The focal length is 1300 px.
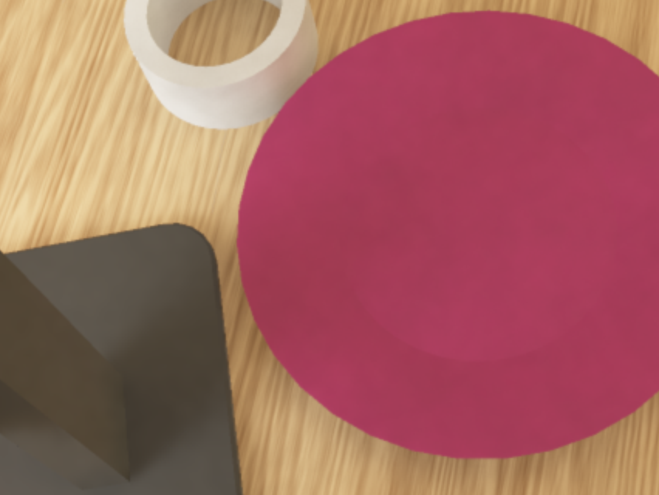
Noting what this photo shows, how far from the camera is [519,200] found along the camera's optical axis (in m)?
0.685

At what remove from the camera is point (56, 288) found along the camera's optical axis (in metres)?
0.695

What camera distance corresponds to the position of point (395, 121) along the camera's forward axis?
71.0cm

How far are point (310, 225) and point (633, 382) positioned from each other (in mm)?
182

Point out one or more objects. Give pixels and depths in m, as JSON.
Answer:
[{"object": "plate", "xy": [483, 234], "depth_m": 0.680}]

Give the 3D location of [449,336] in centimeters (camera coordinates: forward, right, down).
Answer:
(66.2, 6.0, 4.4)

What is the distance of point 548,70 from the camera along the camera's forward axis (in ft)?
2.303

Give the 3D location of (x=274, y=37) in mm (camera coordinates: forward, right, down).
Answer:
(691, -29, -112)

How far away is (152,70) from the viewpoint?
69.4 cm

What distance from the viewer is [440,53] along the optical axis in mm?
713

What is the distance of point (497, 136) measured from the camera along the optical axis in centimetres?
70.0

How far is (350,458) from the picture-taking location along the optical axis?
0.649 meters
